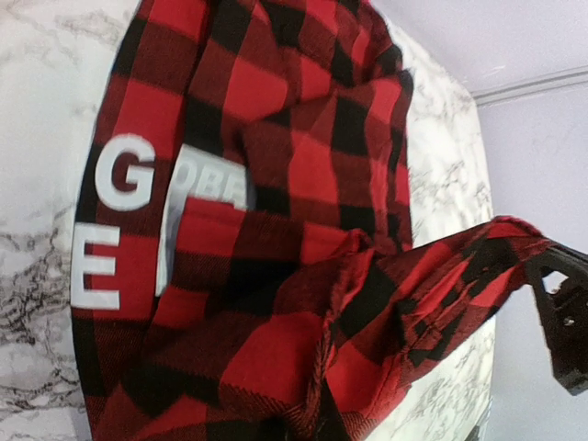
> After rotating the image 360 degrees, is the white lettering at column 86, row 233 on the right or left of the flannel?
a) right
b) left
b)
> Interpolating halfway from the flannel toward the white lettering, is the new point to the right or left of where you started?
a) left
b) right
a)
